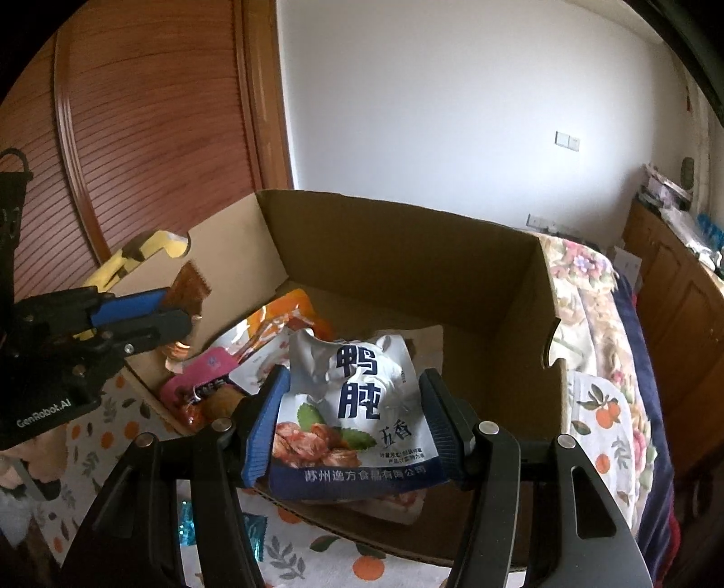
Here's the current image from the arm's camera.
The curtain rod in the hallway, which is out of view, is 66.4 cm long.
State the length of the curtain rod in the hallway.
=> 66.4 cm
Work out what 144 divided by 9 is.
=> 144 divided by 9 is 16.
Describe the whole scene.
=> A gripper holds a packaged snack in front of an open cardboard box with more packets inside, while another gripper on the left holds a small brown wrapped item. The box sits on a fruit-patterned cloth in a room with a plain pale wall. Wooden furniture stands on the right, and reddish-brown wooden panels are on the left.
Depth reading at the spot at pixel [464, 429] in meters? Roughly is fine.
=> 0.07
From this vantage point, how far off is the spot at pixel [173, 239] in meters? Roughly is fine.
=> 0.53
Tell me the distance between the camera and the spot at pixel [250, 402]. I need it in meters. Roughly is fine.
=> 0.09
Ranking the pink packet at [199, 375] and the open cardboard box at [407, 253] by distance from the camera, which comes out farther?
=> open cardboard box
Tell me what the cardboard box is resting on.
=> A cloth with a fruit print
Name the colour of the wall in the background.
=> White
